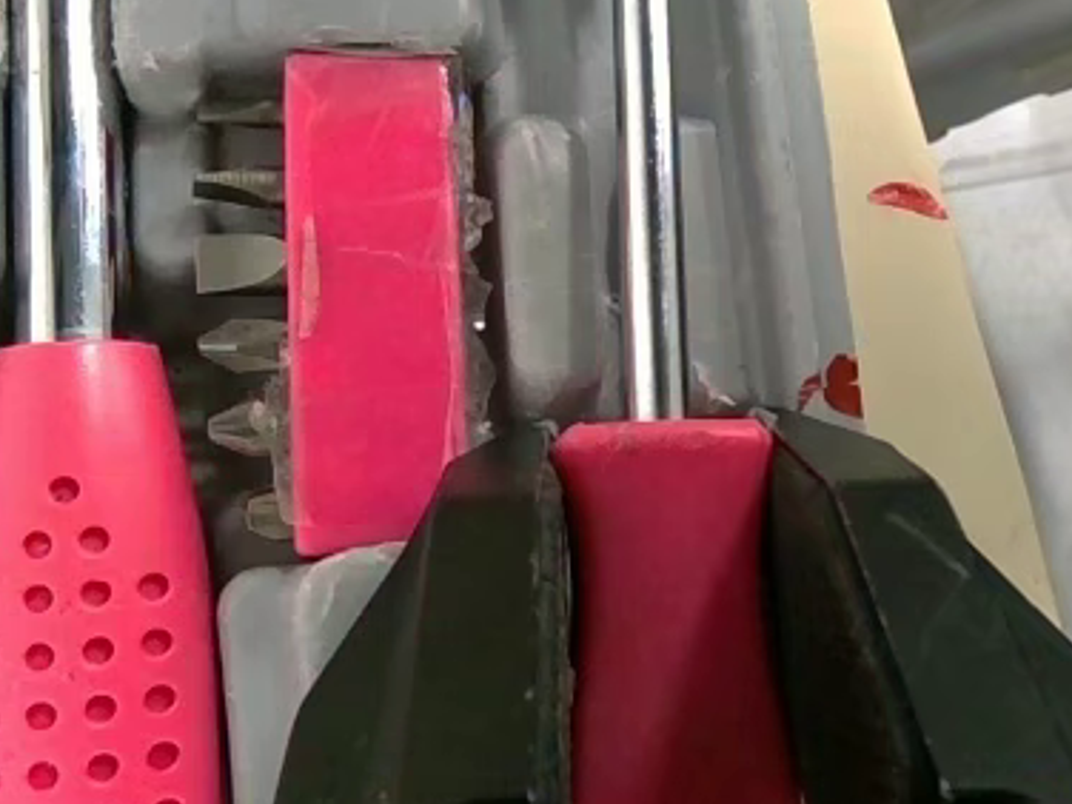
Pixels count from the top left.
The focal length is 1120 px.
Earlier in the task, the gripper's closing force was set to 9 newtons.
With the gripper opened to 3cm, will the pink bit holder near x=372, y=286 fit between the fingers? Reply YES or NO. YES
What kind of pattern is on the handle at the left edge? It has rows of small round dimples.
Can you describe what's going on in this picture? Two dark gripper jaws are closed around a pink handle with a shiny metal shaft. Around it is a grey moulded tray holding more pink tools. A cream strip with red marks runs down the right side.
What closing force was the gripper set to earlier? 9 newtons
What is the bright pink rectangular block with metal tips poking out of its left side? A screwdriver bit holder
